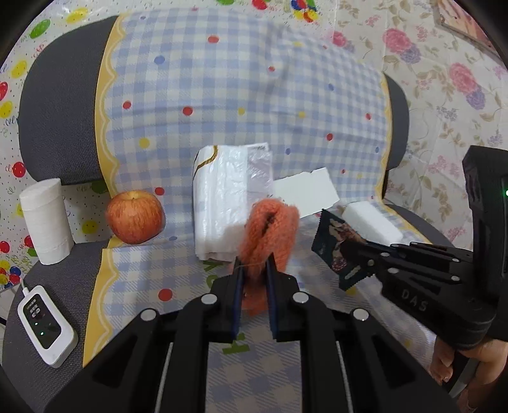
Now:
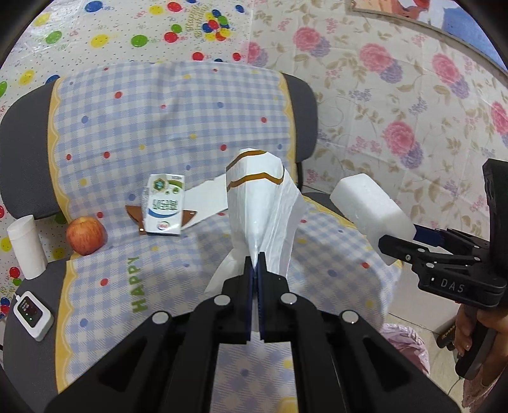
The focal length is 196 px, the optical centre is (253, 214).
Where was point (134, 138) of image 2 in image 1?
[232, 97]
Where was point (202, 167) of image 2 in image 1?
[302, 155]
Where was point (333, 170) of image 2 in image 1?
[410, 185]
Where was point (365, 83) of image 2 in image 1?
[452, 102]
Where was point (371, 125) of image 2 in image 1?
[454, 146]
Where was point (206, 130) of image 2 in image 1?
[315, 111]
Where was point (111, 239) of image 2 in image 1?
[170, 225]
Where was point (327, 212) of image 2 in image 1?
[415, 232]
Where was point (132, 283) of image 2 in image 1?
hidden
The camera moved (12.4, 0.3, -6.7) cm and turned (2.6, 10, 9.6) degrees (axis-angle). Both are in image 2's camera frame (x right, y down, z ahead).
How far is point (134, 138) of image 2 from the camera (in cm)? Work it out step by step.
In image 1: (232, 97)
Lens distortion: too large to triangulate
Estimated depth ~ 28.8 cm
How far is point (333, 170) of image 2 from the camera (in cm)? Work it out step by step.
In image 1: (410, 185)
Lens distortion: too large to triangulate
Estimated depth ~ 63.8 cm
